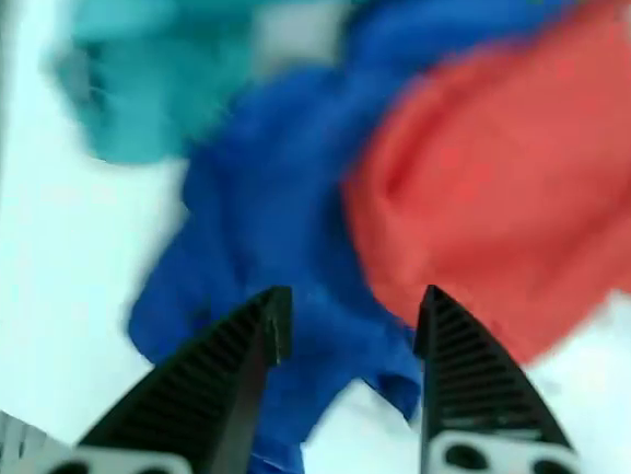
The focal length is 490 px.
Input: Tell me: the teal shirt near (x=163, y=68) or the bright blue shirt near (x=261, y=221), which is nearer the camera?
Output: The bright blue shirt is the nearer one.
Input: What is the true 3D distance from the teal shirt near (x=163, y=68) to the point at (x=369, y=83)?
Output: Best guess: 0.112 m.
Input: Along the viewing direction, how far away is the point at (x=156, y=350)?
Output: About 0.254 m.
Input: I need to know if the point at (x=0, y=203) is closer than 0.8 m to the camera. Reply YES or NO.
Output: YES
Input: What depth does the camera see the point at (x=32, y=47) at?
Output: The point at (x=32, y=47) sits about 0.338 m away.
